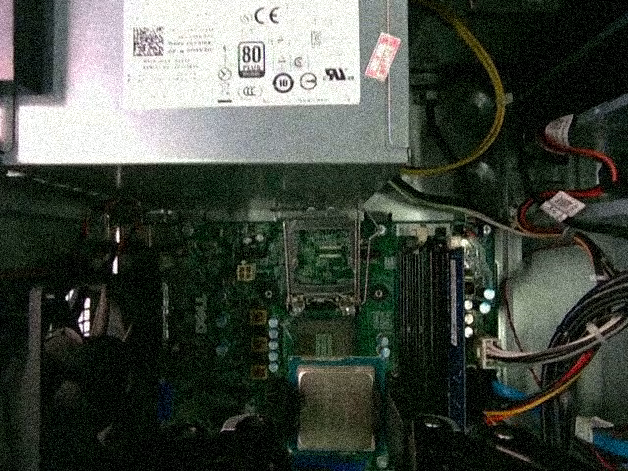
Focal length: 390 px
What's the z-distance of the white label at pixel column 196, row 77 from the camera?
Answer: About 126 mm
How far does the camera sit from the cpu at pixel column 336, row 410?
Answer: About 148 mm
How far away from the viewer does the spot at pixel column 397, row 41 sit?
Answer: About 126 mm
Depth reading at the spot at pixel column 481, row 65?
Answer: About 272 mm
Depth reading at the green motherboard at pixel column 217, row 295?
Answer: About 261 mm
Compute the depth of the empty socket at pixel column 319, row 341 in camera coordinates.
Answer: About 263 mm
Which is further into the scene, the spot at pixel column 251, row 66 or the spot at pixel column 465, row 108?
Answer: The spot at pixel column 465, row 108
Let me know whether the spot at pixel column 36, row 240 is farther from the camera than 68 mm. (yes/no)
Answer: Yes
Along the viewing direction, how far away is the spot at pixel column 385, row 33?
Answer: About 126 mm
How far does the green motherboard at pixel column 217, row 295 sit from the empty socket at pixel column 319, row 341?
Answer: About 76 mm
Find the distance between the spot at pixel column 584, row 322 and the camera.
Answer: About 211 mm
